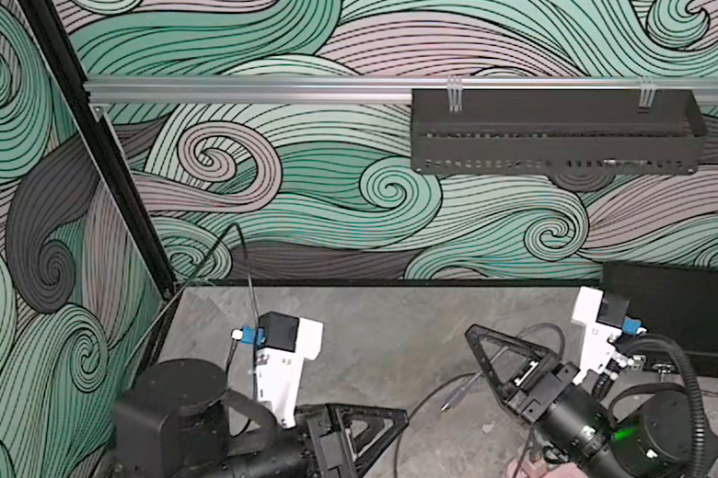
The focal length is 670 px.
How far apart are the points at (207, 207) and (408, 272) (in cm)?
37.2
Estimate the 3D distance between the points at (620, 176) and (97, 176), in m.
0.843
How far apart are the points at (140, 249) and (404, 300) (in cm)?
47.2
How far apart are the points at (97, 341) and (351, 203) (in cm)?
46.4
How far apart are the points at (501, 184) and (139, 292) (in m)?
0.666
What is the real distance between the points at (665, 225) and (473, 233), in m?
0.343
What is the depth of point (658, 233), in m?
1.213
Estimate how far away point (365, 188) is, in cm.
113.7
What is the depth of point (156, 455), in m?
0.419
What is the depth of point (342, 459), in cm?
52.1
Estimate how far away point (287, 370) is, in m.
0.533
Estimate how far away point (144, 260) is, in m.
1.198
